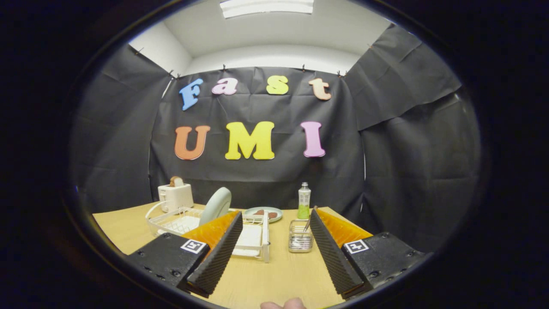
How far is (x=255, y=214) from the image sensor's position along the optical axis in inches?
25.15

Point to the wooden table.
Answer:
(257, 278)

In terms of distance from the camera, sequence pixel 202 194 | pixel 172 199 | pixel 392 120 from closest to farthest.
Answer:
pixel 172 199 → pixel 392 120 → pixel 202 194

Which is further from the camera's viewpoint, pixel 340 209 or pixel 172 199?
pixel 340 209

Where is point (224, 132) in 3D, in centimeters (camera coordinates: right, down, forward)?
(-38.6, -21.1, 93.0)

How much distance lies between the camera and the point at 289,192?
926 mm

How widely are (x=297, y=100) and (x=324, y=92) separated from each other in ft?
0.973

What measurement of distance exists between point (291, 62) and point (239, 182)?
54.89 inches

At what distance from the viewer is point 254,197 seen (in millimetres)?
899

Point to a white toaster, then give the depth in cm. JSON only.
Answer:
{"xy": [175, 196], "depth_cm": 52.8}

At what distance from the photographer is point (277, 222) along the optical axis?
1.836 feet

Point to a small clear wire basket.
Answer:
(300, 238)

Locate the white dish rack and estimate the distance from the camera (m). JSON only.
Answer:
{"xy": [253, 240], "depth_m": 0.372}

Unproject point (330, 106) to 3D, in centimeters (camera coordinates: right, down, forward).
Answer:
(42.9, -49.4, 102.0)

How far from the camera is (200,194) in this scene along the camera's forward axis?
33.78 inches

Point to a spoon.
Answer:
(309, 220)

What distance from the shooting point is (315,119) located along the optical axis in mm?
1014

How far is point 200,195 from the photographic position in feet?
2.813

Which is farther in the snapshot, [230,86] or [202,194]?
[230,86]

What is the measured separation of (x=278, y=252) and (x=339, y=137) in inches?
38.93

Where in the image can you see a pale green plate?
[216, 205]

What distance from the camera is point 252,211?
679 mm

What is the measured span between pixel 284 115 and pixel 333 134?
16.58 inches
